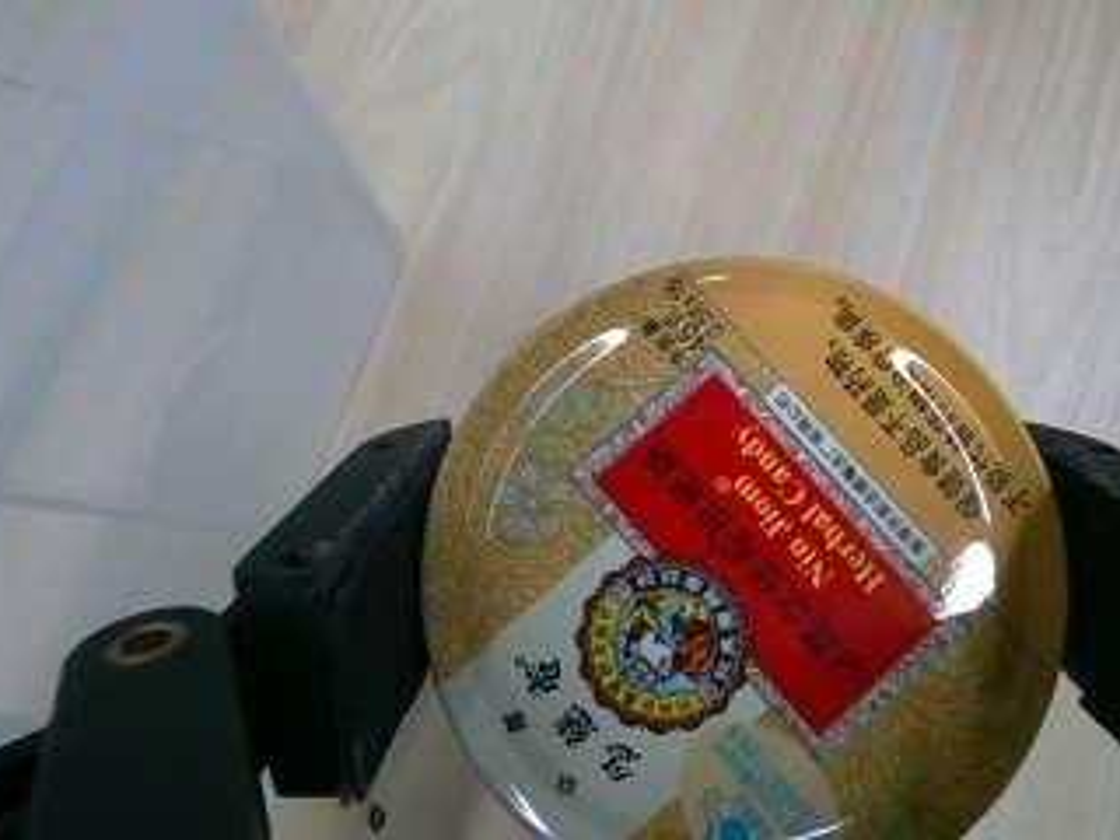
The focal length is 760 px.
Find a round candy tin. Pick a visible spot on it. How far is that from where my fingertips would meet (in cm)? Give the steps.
Where the fingertips would meet: at (726, 470), depth ~ 11.4 cm
Round candy tin: at (747, 589), depth ~ 7.8 cm
Ahead = object depth - fingertip depth = 7.8 - 11.4 = -3.6 cm
Right of the fingertips ~ -0.1 cm
Down from the fingertips ~ 1.0 cm
Distance = sqrt(ahead**2 + right**2 + down**2) = sqrt((-3.6)**2 + (-0.1)**2 + 1.0**2) = 3.7 cm
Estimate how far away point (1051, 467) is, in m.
0.087
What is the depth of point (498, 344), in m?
0.193
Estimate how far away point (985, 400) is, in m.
0.081
